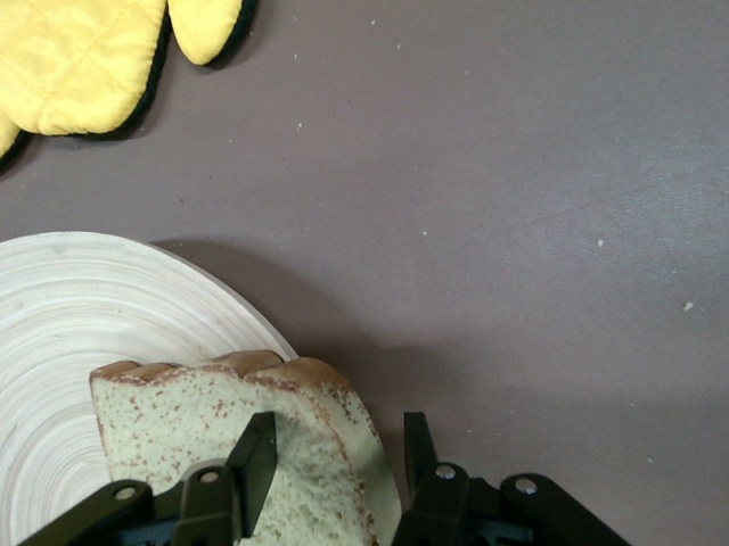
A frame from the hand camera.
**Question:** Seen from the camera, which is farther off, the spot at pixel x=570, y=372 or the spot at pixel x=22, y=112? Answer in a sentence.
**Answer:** For the spot at pixel x=570, y=372 versus the spot at pixel x=22, y=112, the deeper object is the spot at pixel x=22, y=112.

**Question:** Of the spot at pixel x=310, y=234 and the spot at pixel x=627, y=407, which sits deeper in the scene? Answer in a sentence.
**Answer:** Between the spot at pixel x=310, y=234 and the spot at pixel x=627, y=407, the more distant from the lens is the spot at pixel x=310, y=234.

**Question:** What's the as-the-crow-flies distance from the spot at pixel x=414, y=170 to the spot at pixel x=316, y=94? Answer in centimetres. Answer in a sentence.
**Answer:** The 3D distance between the spot at pixel x=414, y=170 and the spot at pixel x=316, y=94 comes to 6.4 centimeters.

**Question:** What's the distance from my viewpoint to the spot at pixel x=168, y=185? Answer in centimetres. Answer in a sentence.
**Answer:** The camera sees the spot at pixel x=168, y=185 at a depth of 23.7 centimeters.

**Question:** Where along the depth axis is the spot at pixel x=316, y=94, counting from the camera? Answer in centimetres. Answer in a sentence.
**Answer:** Looking through the camera, the spot at pixel x=316, y=94 is about 22.1 centimeters away.

